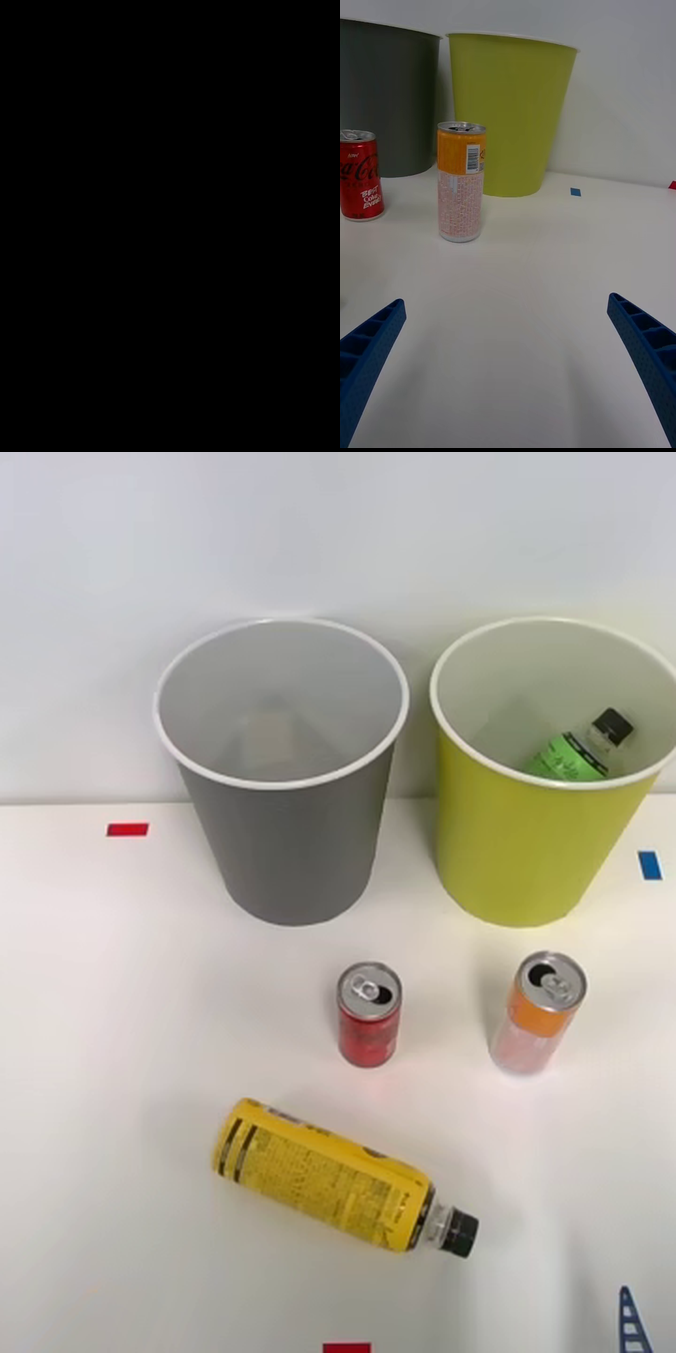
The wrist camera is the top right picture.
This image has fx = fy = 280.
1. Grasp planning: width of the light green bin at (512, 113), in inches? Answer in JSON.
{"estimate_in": 6.8}
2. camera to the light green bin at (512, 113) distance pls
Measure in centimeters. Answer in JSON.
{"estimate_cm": 39.5}
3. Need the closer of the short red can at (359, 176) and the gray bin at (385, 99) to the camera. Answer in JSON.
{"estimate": "short red can"}
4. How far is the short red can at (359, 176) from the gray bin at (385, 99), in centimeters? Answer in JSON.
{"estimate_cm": 16.7}
